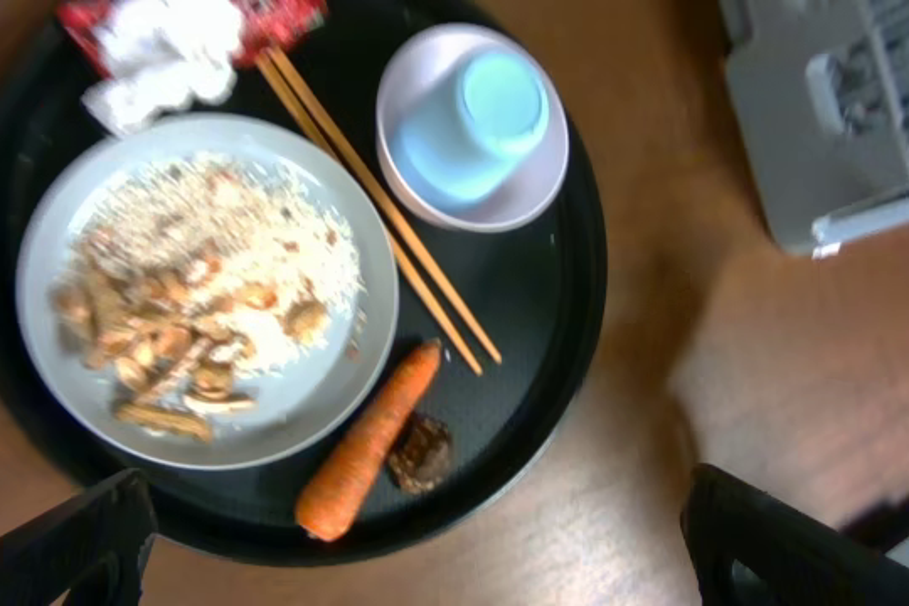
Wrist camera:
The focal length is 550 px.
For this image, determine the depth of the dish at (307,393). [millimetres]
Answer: Approximately 313 millimetres.
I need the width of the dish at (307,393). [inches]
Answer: Approximately 7.4 inches.
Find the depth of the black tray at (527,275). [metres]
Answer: Approximately 0.374 metres.
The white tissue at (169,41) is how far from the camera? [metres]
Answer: Approximately 0.283 metres.
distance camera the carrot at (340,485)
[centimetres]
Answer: Approximately 28.7 centimetres.
